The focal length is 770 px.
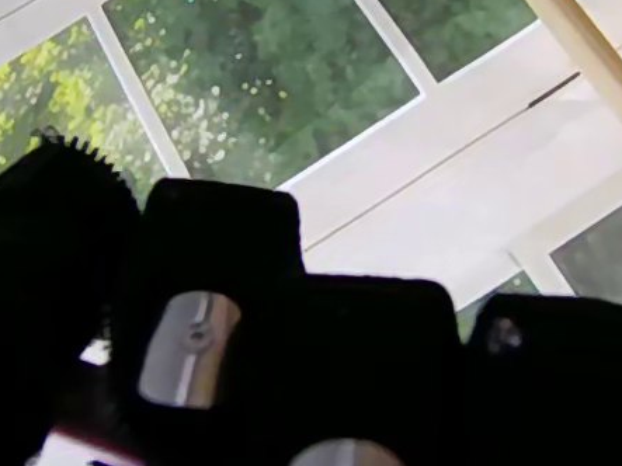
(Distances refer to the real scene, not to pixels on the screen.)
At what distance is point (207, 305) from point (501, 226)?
457 mm

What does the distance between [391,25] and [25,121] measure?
29.3 centimetres

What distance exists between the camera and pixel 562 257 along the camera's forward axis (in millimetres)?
505

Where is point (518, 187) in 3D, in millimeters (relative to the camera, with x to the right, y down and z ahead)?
(140, -32, 518)

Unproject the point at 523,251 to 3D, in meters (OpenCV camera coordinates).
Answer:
(0.140, 0.012, 0.511)

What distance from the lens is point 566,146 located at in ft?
1.69

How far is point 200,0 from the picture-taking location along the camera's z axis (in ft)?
1.91

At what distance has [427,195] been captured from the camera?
0.53 m

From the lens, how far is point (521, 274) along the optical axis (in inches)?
20.07

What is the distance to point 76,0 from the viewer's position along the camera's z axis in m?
0.61

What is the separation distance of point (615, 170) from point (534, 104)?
0.227 feet

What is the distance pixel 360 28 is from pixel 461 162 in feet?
0.41

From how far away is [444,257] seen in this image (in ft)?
1.69

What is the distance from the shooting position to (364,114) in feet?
1.78

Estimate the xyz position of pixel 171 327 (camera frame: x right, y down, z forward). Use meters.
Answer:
(-0.014, 0.010, 0.079)

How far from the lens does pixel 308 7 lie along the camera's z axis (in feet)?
1.85

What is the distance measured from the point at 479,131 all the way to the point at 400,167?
0.06 metres
